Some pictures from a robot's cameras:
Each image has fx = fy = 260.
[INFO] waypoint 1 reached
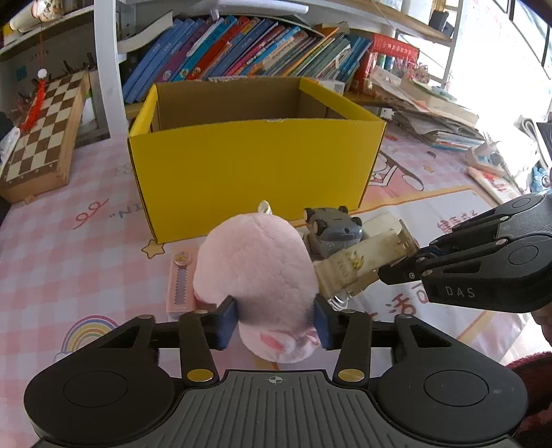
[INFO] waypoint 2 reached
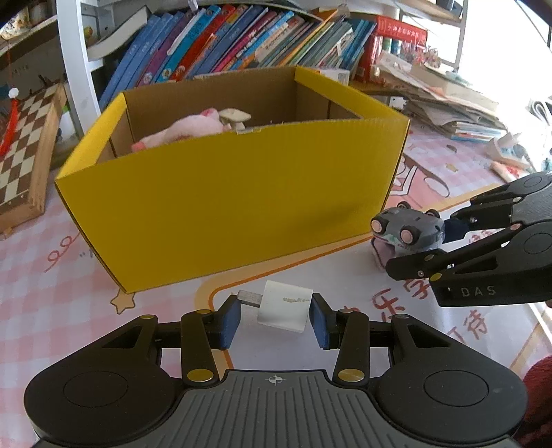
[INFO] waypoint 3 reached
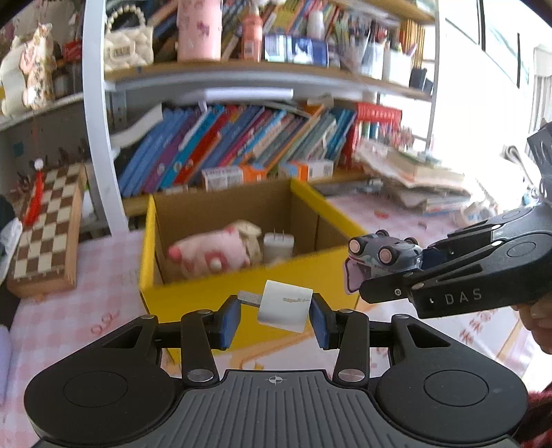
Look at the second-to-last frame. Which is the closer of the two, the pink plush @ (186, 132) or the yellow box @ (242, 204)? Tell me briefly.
That's the yellow box.
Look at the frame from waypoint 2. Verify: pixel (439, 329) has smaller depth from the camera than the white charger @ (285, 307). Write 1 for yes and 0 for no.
0
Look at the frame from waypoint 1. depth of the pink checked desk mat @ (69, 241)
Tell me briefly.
I'd say 9.0 inches.
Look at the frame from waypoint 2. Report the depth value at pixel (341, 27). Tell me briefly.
I'd say 17.2 inches.
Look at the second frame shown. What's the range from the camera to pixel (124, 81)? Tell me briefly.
Its depth is about 14.7 inches.
